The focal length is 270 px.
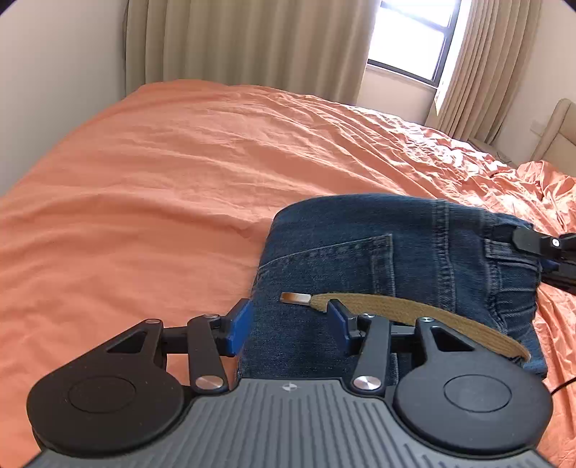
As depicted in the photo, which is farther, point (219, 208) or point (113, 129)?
point (113, 129)

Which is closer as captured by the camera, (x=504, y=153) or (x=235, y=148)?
(x=235, y=148)

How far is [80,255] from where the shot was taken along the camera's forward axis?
0.240m

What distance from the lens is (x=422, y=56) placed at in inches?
52.73

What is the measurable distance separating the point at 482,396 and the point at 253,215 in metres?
0.319

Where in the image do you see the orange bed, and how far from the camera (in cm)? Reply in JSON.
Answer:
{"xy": [162, 187], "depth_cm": 35.1}

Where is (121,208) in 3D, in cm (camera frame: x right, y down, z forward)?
(-22.4, -4.4, 30.6)

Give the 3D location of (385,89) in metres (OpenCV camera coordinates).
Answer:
(0.611, -0.960, 1.423)

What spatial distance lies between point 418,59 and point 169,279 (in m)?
1.960

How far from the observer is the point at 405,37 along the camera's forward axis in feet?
4.088

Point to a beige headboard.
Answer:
[554, 133]

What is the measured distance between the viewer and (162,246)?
0.925ft

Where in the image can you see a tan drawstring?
(413, 317)

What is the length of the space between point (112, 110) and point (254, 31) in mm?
958

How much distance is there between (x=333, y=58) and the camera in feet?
3.976

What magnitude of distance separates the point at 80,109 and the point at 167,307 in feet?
4.232

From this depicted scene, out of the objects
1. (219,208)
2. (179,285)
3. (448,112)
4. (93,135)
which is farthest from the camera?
(448,112)

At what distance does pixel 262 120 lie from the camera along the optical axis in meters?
0.604

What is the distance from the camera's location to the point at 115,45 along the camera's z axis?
95.0 centimetres

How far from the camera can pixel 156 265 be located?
0.263 m
